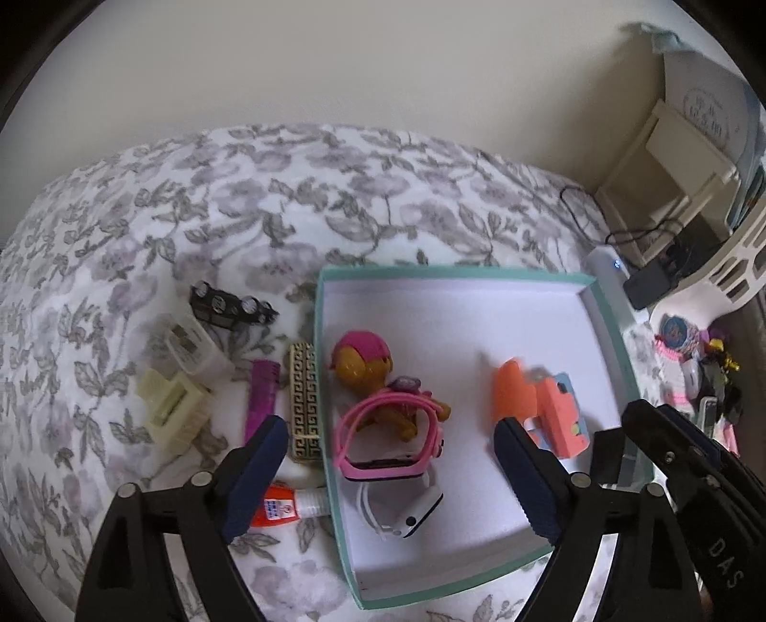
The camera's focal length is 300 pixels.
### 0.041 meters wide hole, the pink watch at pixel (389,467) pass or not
no

